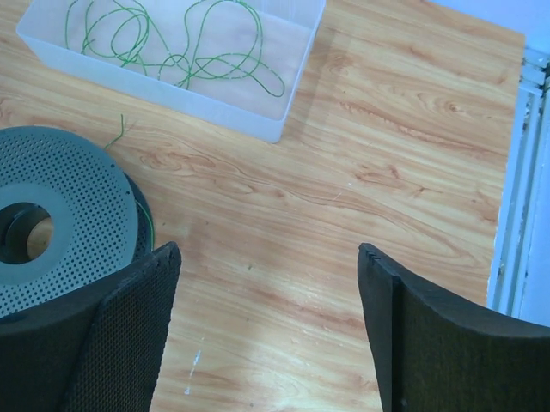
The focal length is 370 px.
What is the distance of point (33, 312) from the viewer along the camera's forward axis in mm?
81

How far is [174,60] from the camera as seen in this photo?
0.441 meters

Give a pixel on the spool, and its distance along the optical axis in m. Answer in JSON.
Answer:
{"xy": [18, 223], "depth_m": 0.356}

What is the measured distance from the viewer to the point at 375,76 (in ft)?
1.538

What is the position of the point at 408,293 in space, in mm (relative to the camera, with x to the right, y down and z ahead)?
(34, 22, 92)

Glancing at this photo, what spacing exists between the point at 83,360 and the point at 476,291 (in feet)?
1.435

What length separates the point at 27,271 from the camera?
0.316m

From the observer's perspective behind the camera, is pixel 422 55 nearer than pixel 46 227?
No

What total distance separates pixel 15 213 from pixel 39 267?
0.208 ft

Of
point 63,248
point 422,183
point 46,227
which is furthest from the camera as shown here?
point 422,183

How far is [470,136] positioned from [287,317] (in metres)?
0.321

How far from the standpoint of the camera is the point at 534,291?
0.454m

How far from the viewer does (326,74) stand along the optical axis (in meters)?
0.464

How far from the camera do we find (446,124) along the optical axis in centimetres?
46.2

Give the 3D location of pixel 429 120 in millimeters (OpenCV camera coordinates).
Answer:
(196, -108, 461)

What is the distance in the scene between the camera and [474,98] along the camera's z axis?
0.475m

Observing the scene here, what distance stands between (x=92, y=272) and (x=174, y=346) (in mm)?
114

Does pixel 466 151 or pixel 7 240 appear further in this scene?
pixel 466 151
